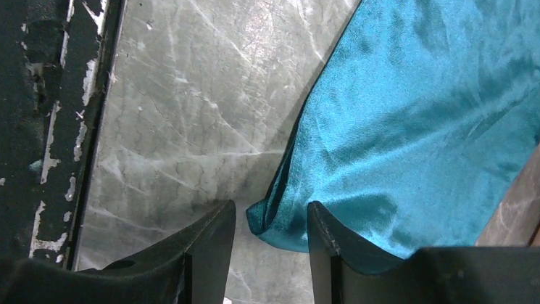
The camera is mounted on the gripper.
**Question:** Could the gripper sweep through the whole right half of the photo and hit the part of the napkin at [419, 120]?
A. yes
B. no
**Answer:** A

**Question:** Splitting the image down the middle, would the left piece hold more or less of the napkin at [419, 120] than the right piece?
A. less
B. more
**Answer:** A

